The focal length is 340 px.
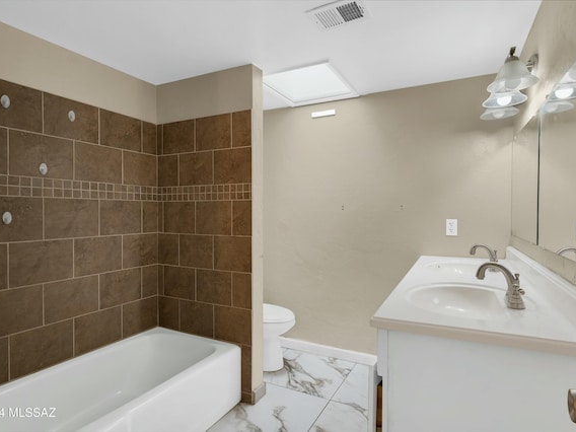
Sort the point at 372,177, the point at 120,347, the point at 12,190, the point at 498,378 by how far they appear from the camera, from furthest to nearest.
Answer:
the point at 372,177
the point at 120,347
the point at 12,190
the point at 498,378

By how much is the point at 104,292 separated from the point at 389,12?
2.45 metres

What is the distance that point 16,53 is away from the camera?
1.90 meters

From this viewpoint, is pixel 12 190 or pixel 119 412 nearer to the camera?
pixel 119 412

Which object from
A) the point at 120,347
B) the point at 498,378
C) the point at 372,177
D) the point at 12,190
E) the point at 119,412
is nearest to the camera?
the point at 498,378

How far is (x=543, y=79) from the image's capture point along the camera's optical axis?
5.43ft

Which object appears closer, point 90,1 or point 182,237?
point 90,1

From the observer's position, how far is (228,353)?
2246mm

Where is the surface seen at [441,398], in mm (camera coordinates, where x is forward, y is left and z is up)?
(1123, -510, -603)

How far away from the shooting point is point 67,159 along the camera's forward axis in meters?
2.15

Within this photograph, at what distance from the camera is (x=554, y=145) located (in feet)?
4.57

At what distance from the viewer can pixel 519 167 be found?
209cm

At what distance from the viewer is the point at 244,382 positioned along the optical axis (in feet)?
7.74

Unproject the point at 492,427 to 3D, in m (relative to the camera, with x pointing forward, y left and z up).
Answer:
(1.05, -0.64, -0.66)

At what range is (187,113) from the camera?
2596 mm

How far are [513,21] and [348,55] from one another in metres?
0.91

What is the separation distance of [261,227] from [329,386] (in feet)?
4.23

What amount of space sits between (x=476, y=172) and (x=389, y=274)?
39.8 inches

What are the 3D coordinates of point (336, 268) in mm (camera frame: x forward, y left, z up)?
(3015, -427, -462)

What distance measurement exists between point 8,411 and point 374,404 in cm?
184

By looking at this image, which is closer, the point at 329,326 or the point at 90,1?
the point at 90,1

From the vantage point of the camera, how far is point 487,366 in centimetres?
108

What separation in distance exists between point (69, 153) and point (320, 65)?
174 cm
